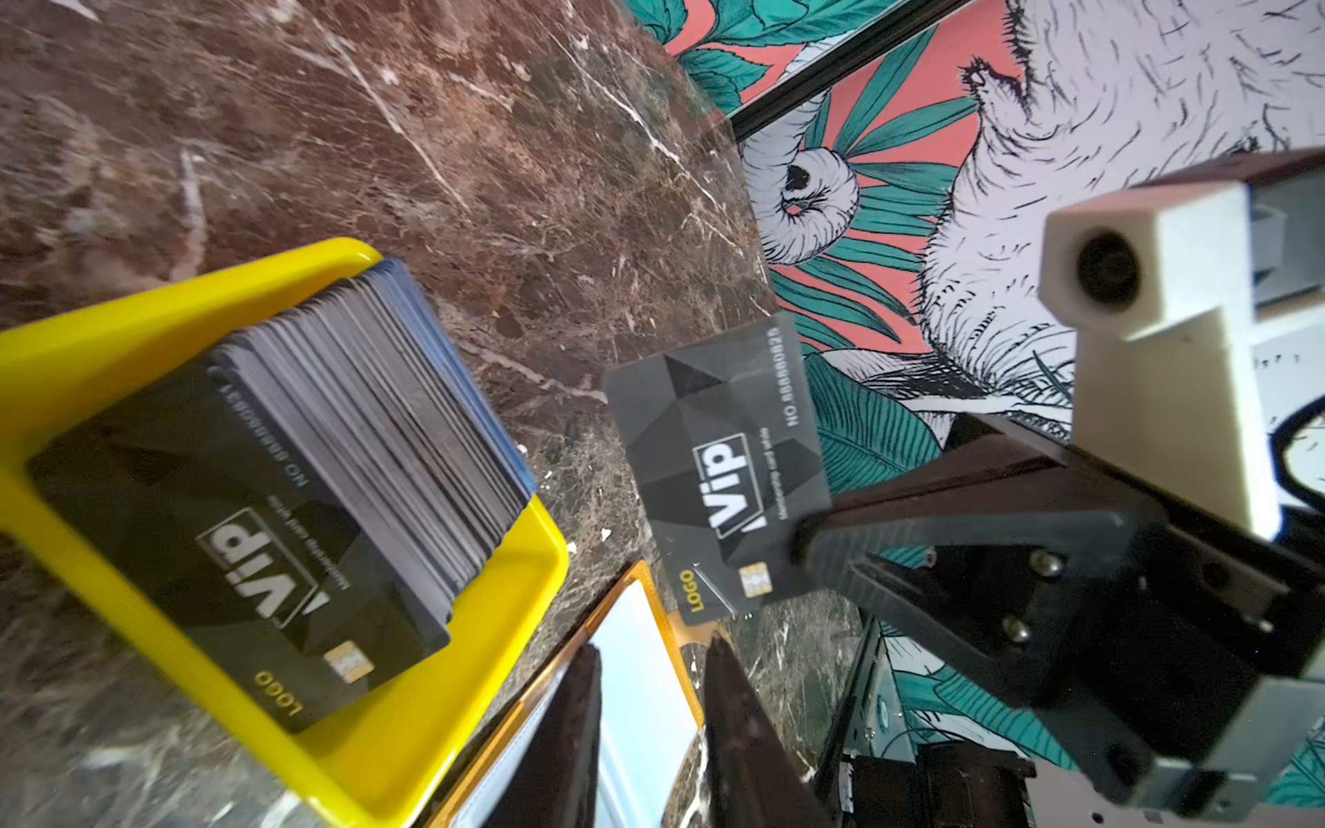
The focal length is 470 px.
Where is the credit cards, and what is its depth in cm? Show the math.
Position in the image: (287, 459)
Edges: (207, 352), (400, 671)
Span in pixels = sqrt((400 - 207)**2 + (671 - 352)**2) = 373 px
Actual span ~ 8.9 cm
Depth = focal length * actual span / span in pixels = 470 * 8.9 / 373 = 11.2 cm
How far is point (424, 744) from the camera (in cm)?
13.6
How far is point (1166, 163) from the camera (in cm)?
51.1
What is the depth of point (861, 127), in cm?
67.5
